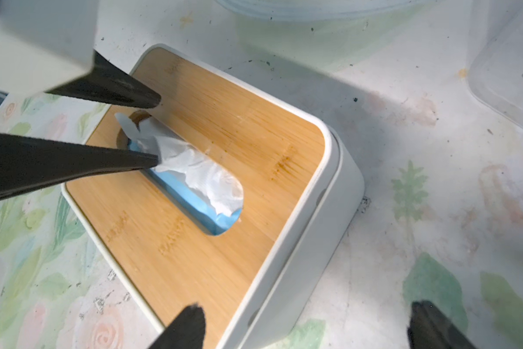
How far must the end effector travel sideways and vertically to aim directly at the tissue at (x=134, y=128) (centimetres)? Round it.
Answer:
10 cm to the left and 2 cm up
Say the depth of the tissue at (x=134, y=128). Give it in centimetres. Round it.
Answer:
18 cm
